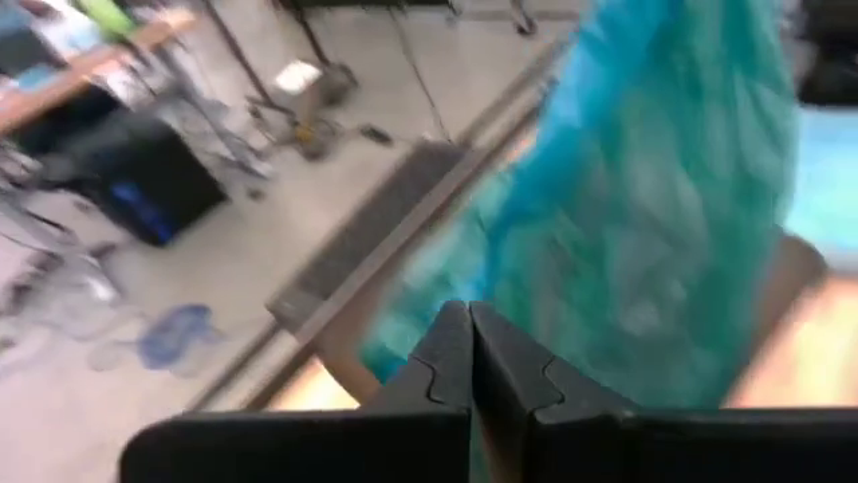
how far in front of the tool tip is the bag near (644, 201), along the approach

36 millimetres

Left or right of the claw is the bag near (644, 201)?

right

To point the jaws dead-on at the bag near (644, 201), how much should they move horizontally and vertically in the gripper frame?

right by 56 millimetres; up by 22 millimetres

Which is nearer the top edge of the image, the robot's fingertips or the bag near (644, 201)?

the bag near (644, 201)

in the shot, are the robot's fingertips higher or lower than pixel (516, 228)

lower

